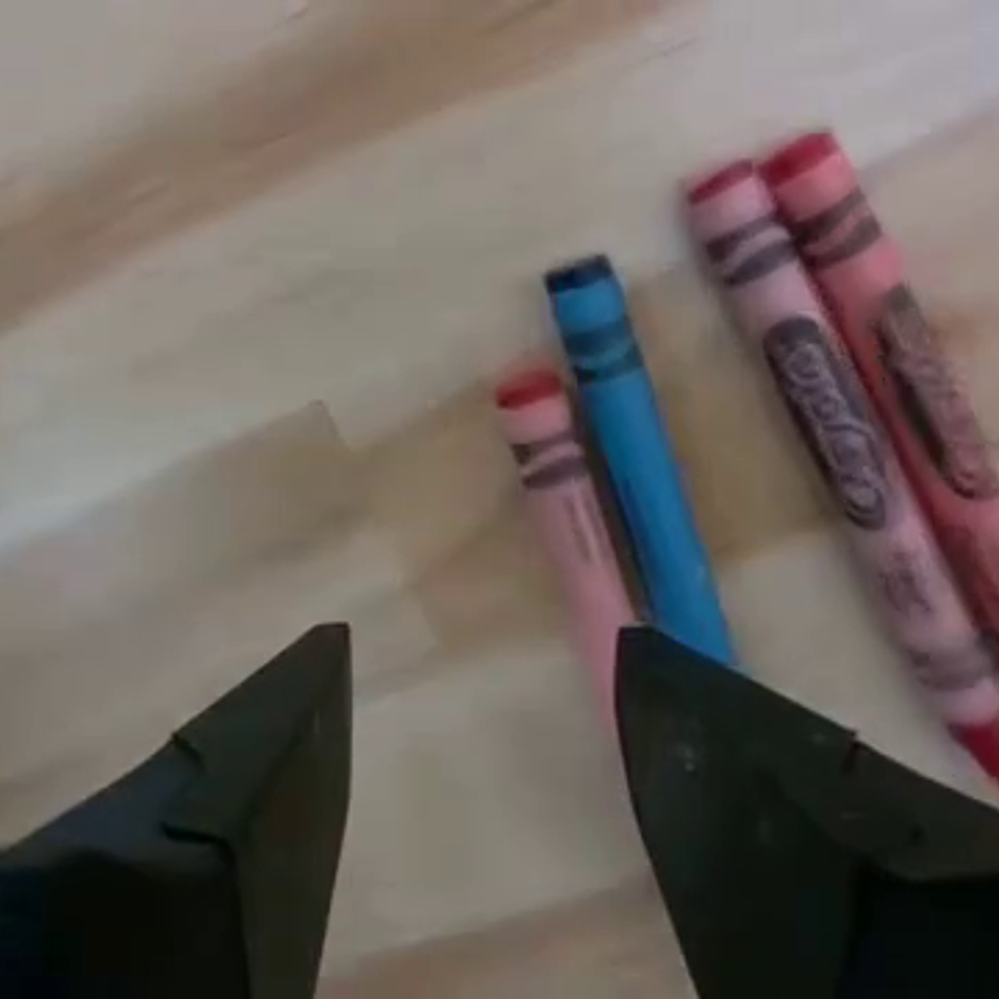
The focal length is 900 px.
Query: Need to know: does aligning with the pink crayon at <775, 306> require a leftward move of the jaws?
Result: no
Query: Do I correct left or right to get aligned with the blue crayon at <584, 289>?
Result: right
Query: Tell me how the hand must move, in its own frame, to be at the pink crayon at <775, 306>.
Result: right: 34 mm, up: 42 mm, forward: 11 mm
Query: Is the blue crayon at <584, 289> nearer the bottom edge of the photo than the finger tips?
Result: no
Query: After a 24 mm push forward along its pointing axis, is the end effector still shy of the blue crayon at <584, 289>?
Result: no
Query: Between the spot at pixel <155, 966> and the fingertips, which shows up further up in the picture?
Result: the fingertips
